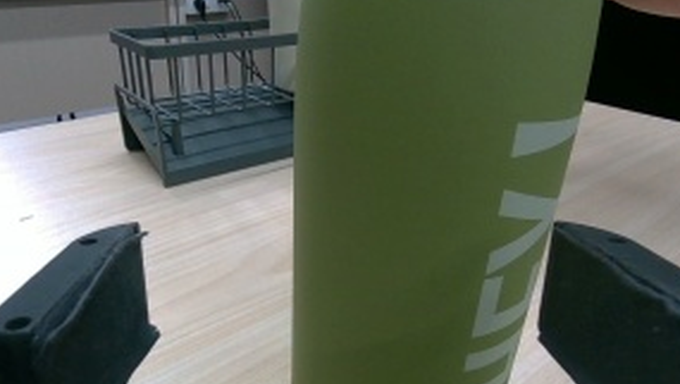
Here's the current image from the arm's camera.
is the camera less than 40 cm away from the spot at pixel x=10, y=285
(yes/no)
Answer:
yes
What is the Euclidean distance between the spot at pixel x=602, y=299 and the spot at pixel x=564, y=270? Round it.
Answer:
about 1 cm
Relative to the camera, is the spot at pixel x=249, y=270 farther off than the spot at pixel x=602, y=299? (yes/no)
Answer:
yes
